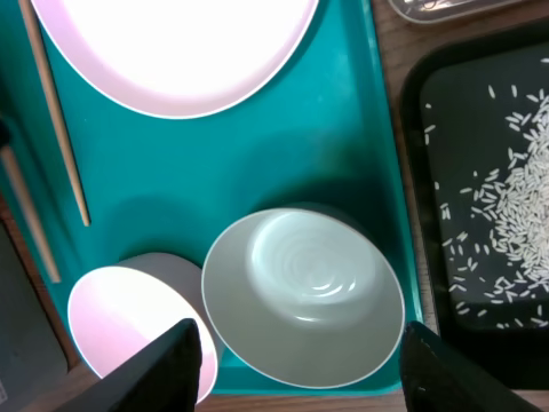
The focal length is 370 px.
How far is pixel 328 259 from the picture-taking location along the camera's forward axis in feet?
0.805

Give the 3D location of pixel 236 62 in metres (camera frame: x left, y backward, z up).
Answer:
(0.022, -0.219, 0.084)

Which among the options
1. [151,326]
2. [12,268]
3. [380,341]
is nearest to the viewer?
[380,341]

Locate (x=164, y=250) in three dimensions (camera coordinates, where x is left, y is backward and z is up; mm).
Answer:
(85, -292, -34)

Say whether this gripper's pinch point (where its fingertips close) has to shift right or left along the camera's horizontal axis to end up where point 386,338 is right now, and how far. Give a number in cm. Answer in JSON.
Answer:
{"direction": "right", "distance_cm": 6.0}

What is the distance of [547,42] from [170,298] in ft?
0.967

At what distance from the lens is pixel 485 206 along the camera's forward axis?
204 mm

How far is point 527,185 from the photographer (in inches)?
7.60

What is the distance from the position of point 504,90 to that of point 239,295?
0.199 metres

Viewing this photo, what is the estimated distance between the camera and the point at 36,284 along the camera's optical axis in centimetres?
36.1

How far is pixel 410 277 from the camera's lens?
0.224 metres

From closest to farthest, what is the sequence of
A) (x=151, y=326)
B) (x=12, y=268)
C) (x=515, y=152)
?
(x=515, y=152) < (x=151, y=326) < (x=12, y=268)

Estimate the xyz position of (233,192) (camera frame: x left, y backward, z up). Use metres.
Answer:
(0.027, -0.255, 0.009)

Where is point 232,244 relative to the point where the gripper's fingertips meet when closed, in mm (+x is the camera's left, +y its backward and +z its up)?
(32, -139, 11)

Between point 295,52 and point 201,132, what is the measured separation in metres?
0.080

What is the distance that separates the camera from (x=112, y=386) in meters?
0.063

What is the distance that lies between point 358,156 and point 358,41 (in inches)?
2.49

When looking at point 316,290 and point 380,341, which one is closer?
point 380,341

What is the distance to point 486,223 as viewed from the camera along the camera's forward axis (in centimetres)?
20.7

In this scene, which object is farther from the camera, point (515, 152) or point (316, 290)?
point (316, 290)

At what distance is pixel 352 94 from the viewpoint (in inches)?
8.25

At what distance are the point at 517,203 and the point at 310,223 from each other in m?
0.120

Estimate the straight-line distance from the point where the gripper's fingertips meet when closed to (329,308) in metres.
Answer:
0.172

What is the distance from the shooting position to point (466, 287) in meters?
0.224

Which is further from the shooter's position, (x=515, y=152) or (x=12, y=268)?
(x=12, y=268)

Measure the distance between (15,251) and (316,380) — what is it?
0.298m

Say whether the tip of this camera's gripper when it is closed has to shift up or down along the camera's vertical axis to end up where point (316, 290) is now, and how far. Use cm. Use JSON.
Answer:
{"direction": "down", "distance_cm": 2.4}
